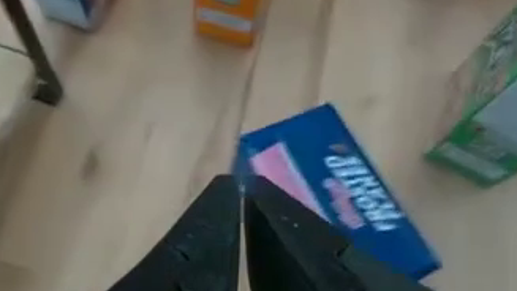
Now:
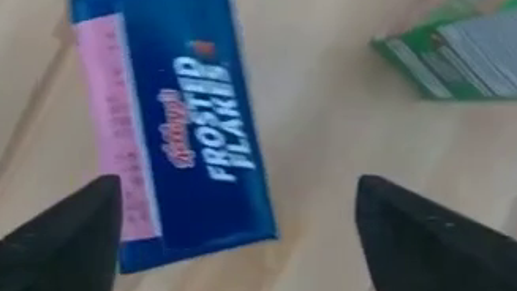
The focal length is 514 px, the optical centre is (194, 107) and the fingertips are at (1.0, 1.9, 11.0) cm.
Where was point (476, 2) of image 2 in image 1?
[490, 90]
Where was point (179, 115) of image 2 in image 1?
[341, 193]
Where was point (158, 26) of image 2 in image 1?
[306, 142]
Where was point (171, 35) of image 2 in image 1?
[316, 145]
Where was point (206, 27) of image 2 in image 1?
[334, 136]
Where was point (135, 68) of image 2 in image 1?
[301, 172]
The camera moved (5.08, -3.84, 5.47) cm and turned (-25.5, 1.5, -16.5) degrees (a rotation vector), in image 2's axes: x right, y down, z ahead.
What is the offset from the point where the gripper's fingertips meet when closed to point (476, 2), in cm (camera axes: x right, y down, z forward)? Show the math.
Match in image 1: (490, 90)
Lens distortion: small
Without the rotation = (490, 90) rotated by (25.5, -1.5, 16.5) degrees = (522, -58)
Disparity in y = -58 - 2 = -60 px
Pixels from centre = -58 - 107 = -165 px
Depth = (focal length * move down - pixels from centre * move ahead) / disparity = (514 * (-3.84) - (-165) * 5.47) / (-60) = (-1973.76 - (-902.55)) / (-60) = -1071.21 / (-60) = 17.9 cm
Right of the camera = (x - centre x) * depth / focal length = (476 - 194) * 17.9 / 514 = 9.8 cm
Down from the camera = (y - centre y) * depth / focal length = (2 - 107) * 17.9 / 514 = -3.7 cm
From the fingertips = (right, down, depth) - fingertips = (9.8, -3.7, 17.9) - (1.0, 1.9, 11.0) = (8.8, -5.6, 6.9) cm
Would closing now pinch that exact spot? no
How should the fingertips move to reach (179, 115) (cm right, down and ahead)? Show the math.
Match in image 1: (341, 193)
Lens distortion: small
Without the rotation = (341, 193) rotated by (25.5, -1.5, 16.5) degrees = (330, 0)
Disparity in x = 330 - 179 = 151 px
Pixels from centre = 330 - 194 = 136 px
Depth = (focal length * move right - pixels from centre * move ahead) / disparity = (514 * 5.08 - 136 * 5.47) / 151 = (2611.12 - 743.92) / 151 = 1867.2 / 151 = 12.4 cm
Right of the camera = (x - centre x) * depth / focal length = (179 - 194) * 12.4 / 514 = -0.4 cm
Down from the camera = (y - centre y) * depth / focal length = (115 - 107) * 12.4 / 514 = 0.2 cm
From the fingertips = (right, down, depth) - fingertips = (-0.4, 0.2, 12.4) - (1.0, 1.9, 11.0) = (-1.4, -1.7, 1.4) cm
Would closing now pinch that exact spot? no
